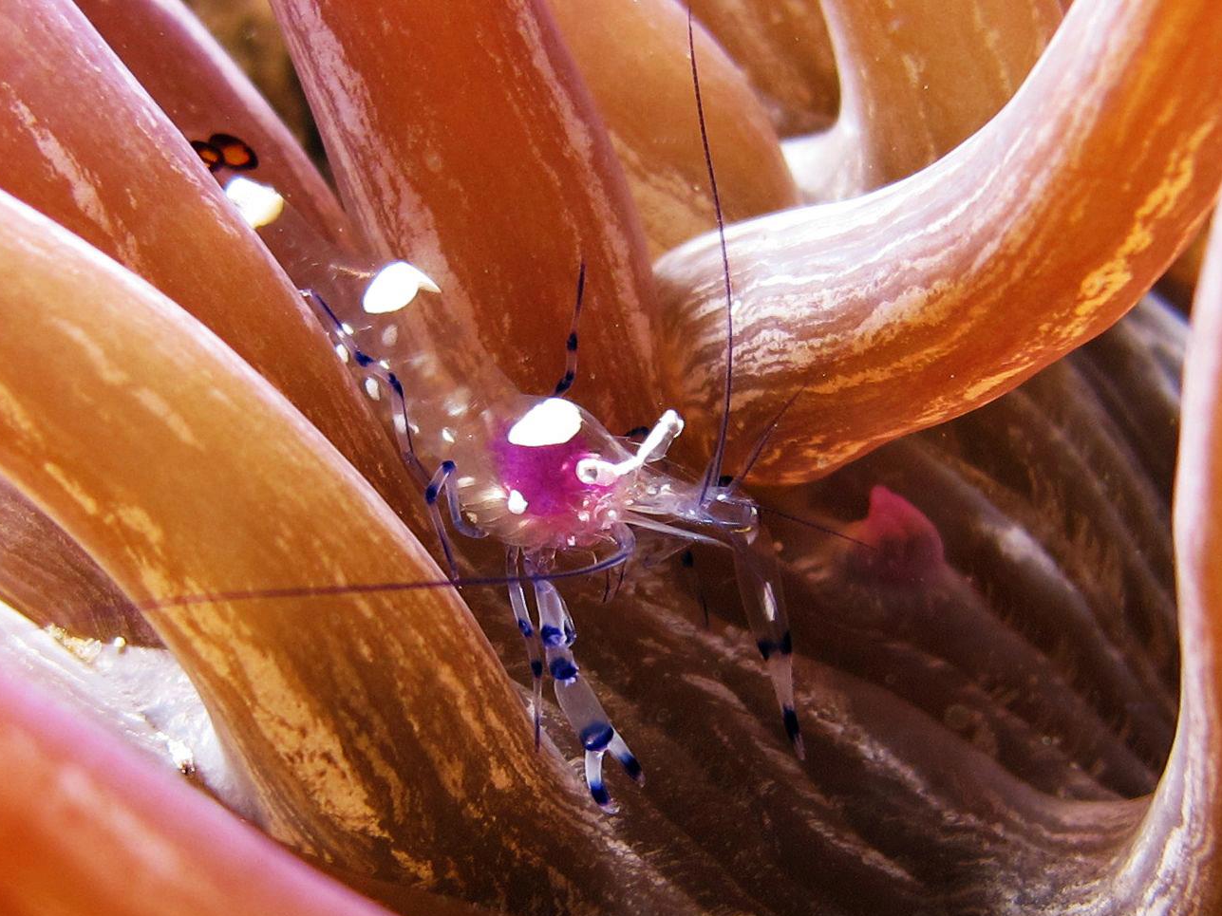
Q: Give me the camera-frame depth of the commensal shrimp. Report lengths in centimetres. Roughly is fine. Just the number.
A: 5
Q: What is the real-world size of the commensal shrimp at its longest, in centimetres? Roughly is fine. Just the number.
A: 3
